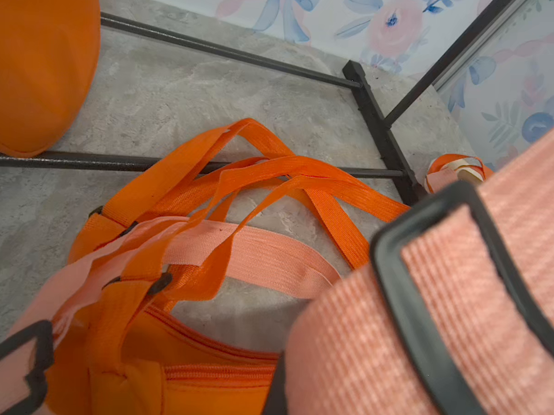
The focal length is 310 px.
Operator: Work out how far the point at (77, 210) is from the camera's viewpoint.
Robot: Approximately 26.7 centimetres
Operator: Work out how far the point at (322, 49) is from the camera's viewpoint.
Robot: Approximately 61.8 centimetres
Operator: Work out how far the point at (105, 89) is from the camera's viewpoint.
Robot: Approximately 33.2 centimetres
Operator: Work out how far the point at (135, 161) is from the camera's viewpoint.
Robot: Approximately 29.9 centimetres
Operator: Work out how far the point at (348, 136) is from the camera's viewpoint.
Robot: Approximately 48.7 centimetres
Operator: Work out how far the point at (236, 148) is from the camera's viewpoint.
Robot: Approximately 36.3 centimetres
